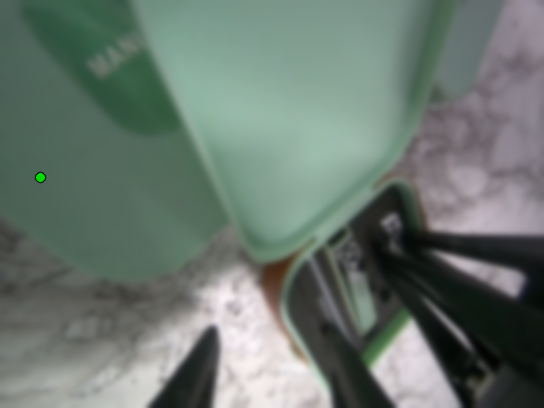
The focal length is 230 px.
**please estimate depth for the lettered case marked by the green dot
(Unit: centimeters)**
About 5.3 centimetres from the camera.

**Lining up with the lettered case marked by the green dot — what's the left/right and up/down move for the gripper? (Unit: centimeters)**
5.3 centimetres left and 7.0 centimetres up to line up with the lettered case marked by the green dot.

